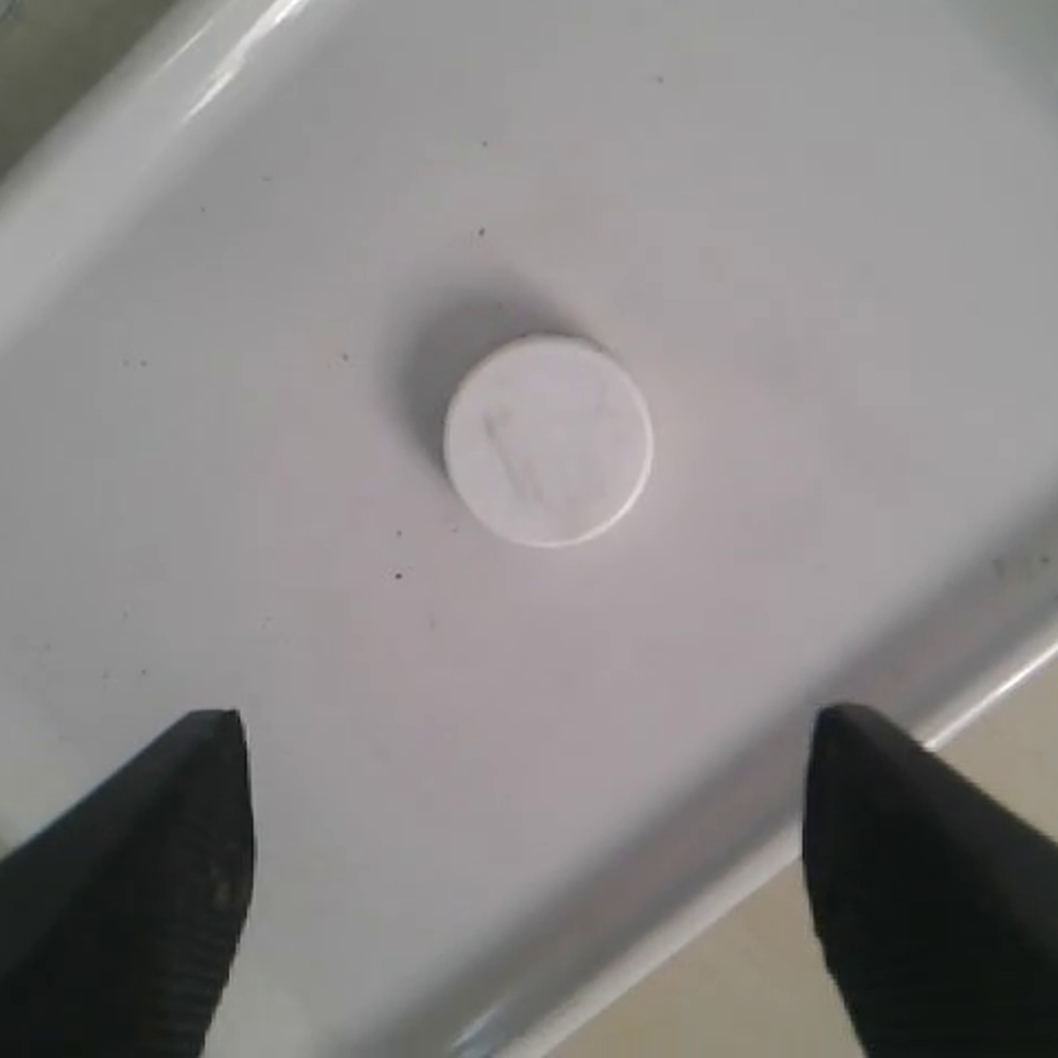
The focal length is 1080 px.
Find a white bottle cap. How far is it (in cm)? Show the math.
Pixel: (552, 439)
Edges: (473, 368), (623, 517)
Size in pixels = √((623 − 473)² + (517 − 368)²) = 211 px
True size ≈ 4.0 cm
Distance = focal length × true size / size in pixels = 1080 × 4.0 / 211 = 20.5 cm
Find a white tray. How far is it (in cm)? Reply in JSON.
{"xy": [878, 265], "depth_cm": 20.7}
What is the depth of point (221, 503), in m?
0.221
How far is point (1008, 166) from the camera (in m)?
0.203
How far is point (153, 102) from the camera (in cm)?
20.7
